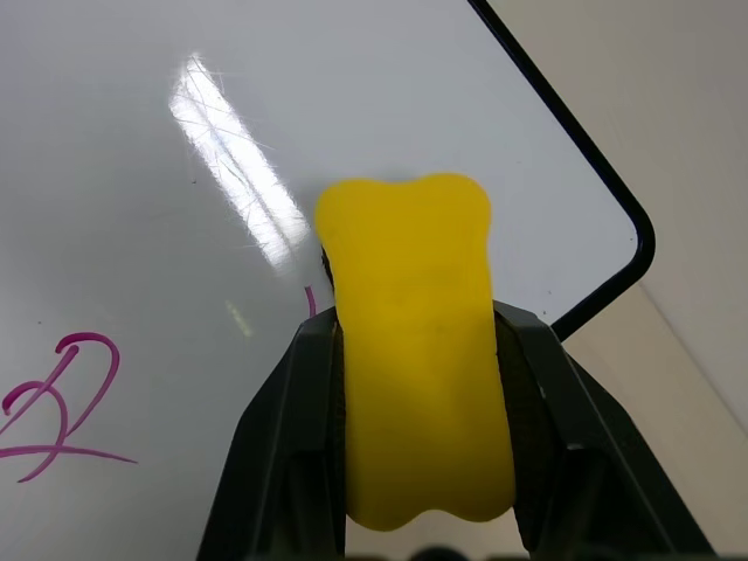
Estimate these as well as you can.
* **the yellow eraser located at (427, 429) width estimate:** 27 mm.
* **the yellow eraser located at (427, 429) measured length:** 61 mm.
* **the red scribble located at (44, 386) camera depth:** 97 mm.
